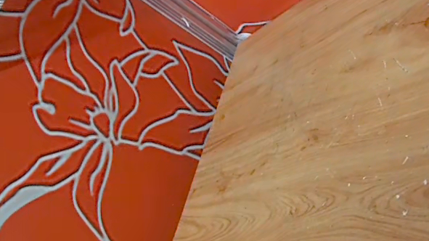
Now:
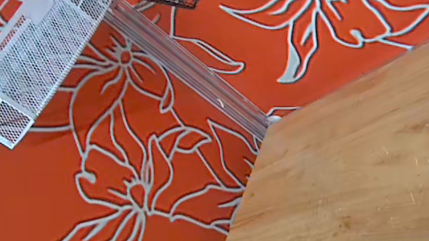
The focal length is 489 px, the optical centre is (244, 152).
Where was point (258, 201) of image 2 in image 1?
[228, 122]
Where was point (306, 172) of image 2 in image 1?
[275, 87]
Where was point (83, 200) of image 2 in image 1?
[43, 133]
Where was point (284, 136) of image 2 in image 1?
[253, 53]
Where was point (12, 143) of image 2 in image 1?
out of view
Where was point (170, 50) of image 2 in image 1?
out of view
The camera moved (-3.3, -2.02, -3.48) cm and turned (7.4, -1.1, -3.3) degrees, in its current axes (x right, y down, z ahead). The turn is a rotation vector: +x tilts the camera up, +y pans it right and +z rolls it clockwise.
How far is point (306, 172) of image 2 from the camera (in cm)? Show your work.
In image 1: (275, 87)
Lens distortion: small, but non-square pixels can throw off triangulation
Estimated depth ≈ 71.9 cm
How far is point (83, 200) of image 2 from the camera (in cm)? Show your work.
In image 1: (43, 133)
Lens distortion: small
With the camera's turn undone = (43, 133) rotated by (-7.4, 1.1, 3.3) degrees = (53, 185)
Parallax in x = 53 - 83 = -30 px
Pixels from centre = 53 - 244 = -191 px
Depth = (focal length · move right - pixels from centre · move ahead) / parallax = (489 · (-3.3) - (-191) · (-3.48)) / (-30) = (-1613.7 - 664.68) / (-30) = -2278.38 / (-30) = 75.9 cm
